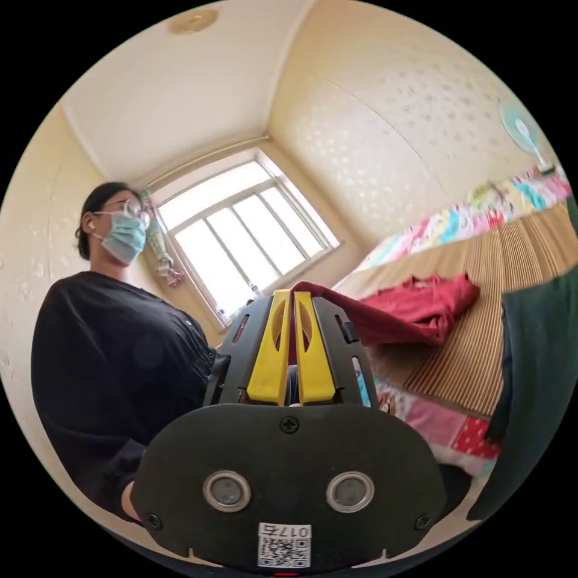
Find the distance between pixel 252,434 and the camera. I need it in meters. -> 0.04 metres
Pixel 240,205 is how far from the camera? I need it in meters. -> 2.33 metres
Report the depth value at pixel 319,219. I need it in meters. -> 2.36 metres
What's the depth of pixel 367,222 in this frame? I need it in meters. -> 2.06 metres
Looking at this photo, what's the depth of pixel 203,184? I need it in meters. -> 2.22 metres
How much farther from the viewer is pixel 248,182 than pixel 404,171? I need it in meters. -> 1.21 metres
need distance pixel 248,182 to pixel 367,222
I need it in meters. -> 1.98 metres
